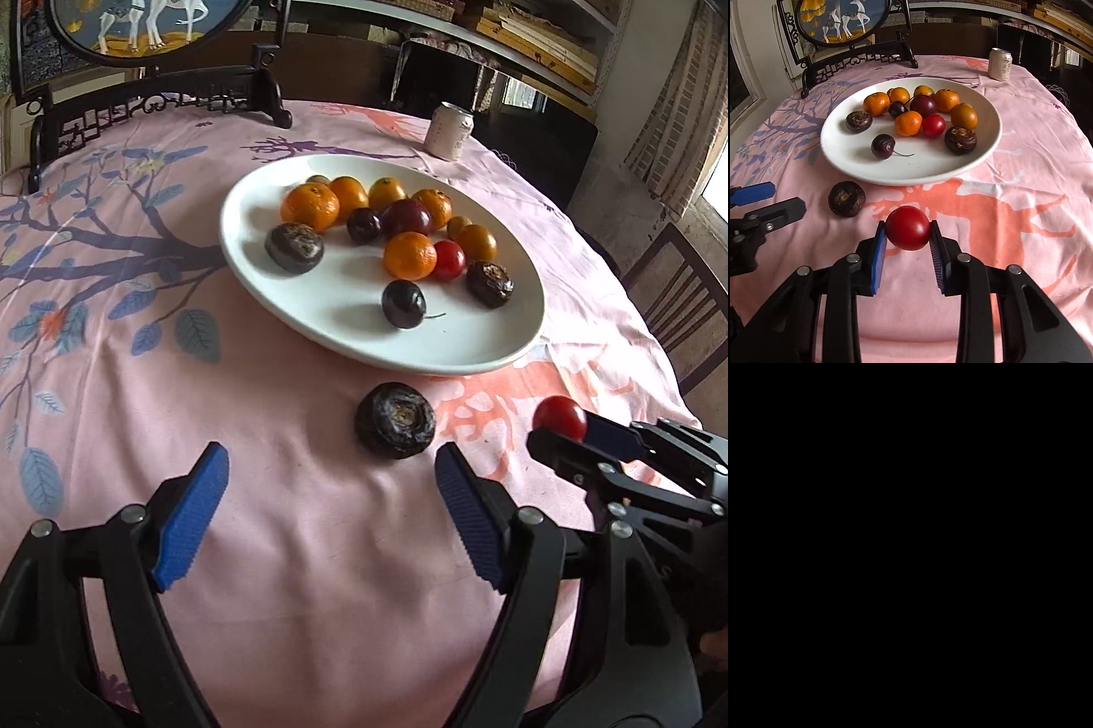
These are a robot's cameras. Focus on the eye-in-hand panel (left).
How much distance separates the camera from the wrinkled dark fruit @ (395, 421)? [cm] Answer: about 16.7 cm
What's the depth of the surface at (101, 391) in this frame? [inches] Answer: about 5.8 in
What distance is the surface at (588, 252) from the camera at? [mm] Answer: about 397 mm
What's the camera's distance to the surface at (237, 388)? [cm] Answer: about 17.4 cm
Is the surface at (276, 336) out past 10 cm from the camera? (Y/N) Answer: Y
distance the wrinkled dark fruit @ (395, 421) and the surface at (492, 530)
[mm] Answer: about 93 mm
